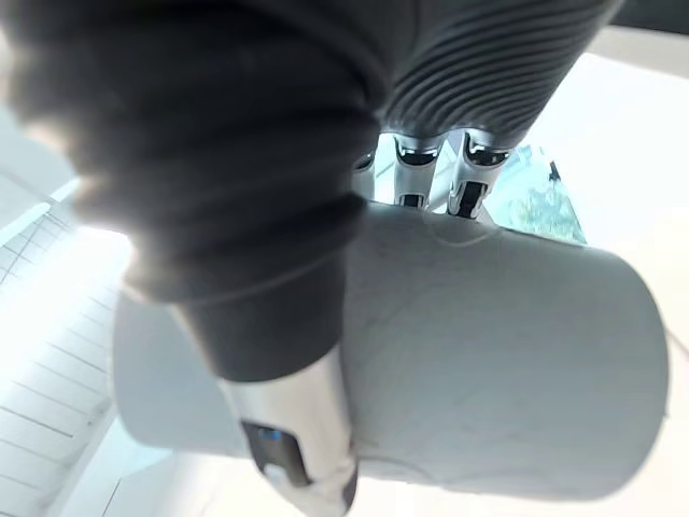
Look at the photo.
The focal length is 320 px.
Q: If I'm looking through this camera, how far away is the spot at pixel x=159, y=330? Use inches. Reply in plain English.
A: The distance from the camera to the spot at pixel x=159, y=330 is 3.4 in.
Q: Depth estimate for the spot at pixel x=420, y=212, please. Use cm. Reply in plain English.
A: In this image, the depth of the spot at pixel x=420, y=212 is roughly 9.3 cm.
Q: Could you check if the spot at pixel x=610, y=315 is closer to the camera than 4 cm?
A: no
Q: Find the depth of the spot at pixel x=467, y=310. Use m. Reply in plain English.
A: The distance from the camera to the spot at pixel x=467, y=310 is 0.087 m.
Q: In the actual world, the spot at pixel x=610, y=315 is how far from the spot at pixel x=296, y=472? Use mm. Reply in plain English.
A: The distance of the spot at pixel x=610, y=315 from the spot at pixel x=296, y=472 is about 92 mm.
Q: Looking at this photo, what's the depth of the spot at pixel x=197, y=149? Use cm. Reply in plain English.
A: The camera sees the spot at pixel x=197, y=149 at a depth of 4.5 cm.
